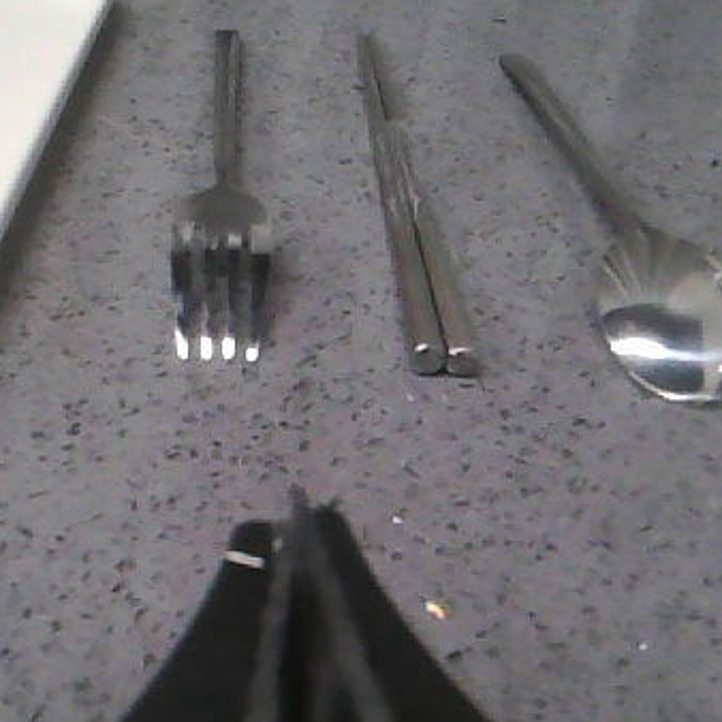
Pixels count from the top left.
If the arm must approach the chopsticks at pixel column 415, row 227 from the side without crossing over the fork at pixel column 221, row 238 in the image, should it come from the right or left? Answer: Right.
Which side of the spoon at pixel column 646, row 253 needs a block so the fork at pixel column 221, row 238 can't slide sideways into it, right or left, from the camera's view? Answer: Left.
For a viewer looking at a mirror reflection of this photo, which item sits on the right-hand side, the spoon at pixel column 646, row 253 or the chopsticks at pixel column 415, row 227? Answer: The chopsticks.
